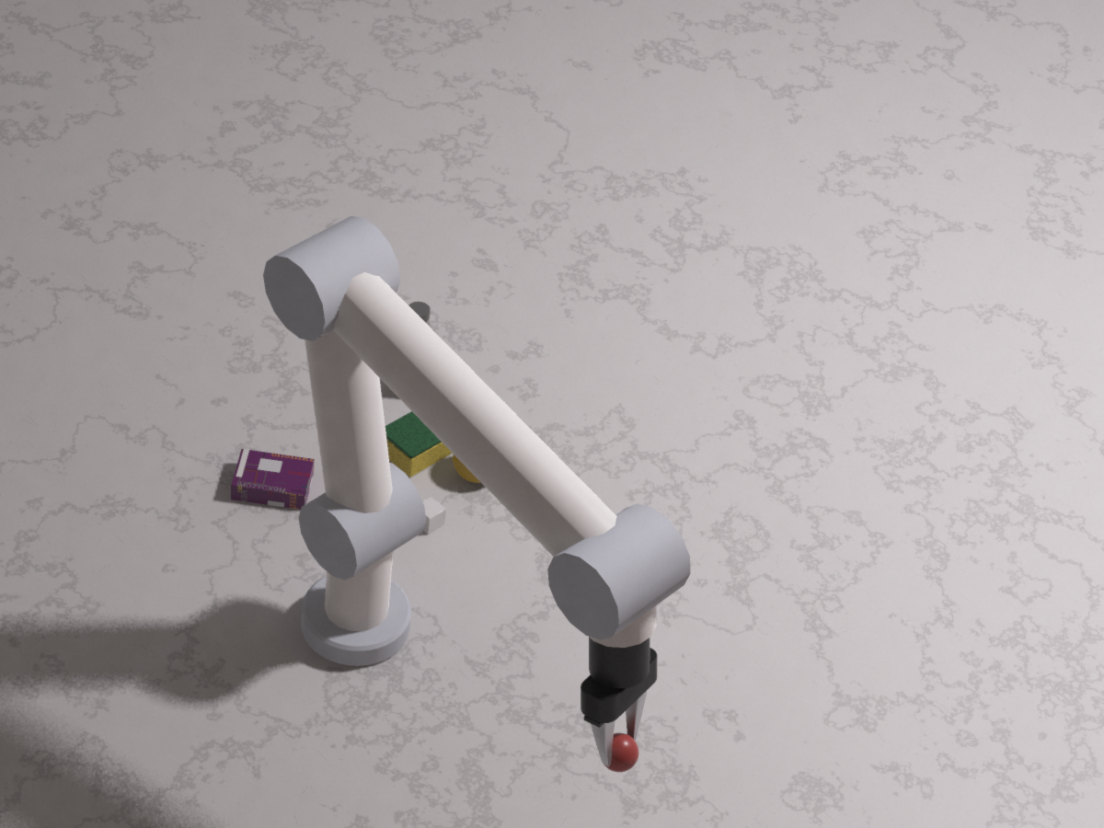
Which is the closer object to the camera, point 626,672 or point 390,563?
point 626,672

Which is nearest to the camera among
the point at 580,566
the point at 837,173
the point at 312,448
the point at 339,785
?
the point at 580,566

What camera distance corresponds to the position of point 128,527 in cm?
291.8

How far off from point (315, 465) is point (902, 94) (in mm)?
1303

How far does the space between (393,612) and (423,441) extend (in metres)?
0.30

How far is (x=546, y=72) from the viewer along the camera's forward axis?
3734 millimetres

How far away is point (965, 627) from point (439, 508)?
683 mm

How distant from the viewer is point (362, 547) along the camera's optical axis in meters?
2.65

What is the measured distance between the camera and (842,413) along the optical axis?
3210mm

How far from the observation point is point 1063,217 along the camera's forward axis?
3591mm

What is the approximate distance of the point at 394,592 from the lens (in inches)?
111.70

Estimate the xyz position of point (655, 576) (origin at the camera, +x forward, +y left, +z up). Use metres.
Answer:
(2.360, -0.105, -0.165)

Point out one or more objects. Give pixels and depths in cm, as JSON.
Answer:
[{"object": "block", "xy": [433, 515], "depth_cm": 294.6}]

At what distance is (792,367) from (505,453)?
3.126 feet

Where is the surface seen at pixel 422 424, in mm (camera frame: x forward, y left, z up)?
(3049, 169, -14)

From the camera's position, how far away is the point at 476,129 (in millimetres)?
3603

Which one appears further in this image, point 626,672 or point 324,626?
point 324,626

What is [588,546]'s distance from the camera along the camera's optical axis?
2351 millimetres
